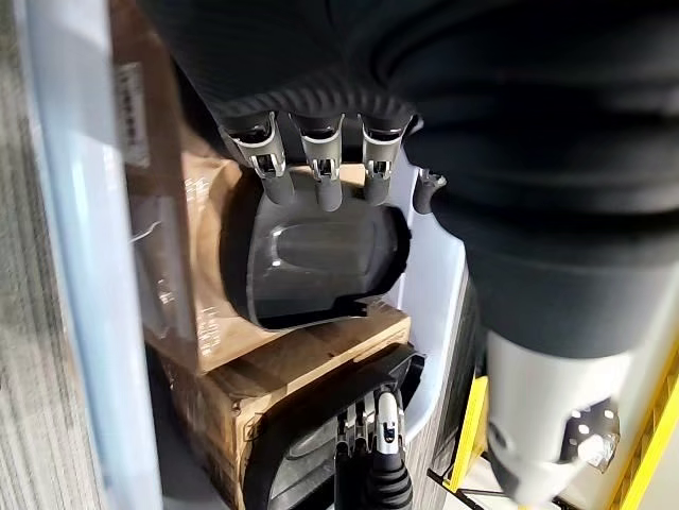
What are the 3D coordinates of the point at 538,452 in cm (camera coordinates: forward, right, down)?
(8.6, 4.9, 4.6)

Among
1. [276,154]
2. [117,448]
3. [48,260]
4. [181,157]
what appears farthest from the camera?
[48,260]

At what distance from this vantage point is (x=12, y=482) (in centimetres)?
46.2

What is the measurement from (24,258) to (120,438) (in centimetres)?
40.4

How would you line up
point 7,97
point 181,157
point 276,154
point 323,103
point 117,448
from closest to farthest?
point 323,103 → point 276,154 → point 117,448 → point 181,157 → point 7,97

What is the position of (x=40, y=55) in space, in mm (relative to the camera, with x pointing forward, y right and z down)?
(122, -114, -82)

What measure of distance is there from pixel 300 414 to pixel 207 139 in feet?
0.95

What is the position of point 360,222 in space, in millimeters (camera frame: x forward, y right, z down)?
(432, 18, -68)

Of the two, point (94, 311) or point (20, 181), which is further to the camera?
point (20, 181)

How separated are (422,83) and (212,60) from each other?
0.05 metres

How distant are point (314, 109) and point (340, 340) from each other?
38.8cm

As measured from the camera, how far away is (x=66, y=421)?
50.0 centimetres

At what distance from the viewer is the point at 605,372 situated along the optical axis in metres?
0.07

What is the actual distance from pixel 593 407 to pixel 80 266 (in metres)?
0.19

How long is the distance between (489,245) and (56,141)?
162mm

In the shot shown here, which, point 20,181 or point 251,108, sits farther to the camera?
point 20,181

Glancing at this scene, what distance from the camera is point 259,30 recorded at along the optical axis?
68 mm

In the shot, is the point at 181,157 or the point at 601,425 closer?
the point at 601,425

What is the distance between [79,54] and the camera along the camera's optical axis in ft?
0.41

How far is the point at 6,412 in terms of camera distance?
1.455 ft

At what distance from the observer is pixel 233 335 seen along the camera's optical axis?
347mm

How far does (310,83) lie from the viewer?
80 millimetres

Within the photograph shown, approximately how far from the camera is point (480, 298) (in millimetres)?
80
